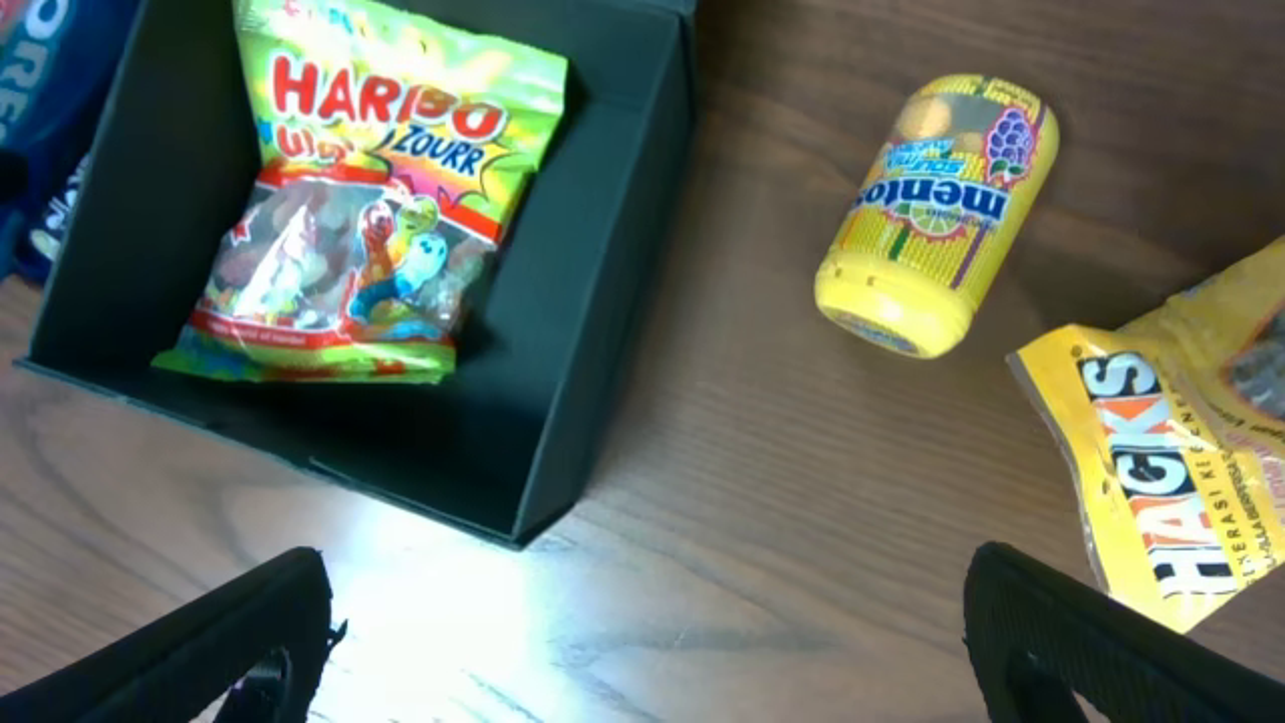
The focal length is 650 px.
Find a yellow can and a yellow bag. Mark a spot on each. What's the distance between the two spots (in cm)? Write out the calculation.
Yellow can: pixel (952, 183), depth ≈ 21.6 cm
Yellow bag: pixel (1157, 392), depth ≈ 20.5 cm
Gap across the image ≈ 9.2 cm
Depth gap = 21.6 − 20.5 = 1.1 cm
Straight-line distance = √(gap across the image² + depth gap²) = √(9.2² + 1.1²) = 9.3 cm
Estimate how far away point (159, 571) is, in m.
0.308
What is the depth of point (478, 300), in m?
0.291
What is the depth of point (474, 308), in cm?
29.1
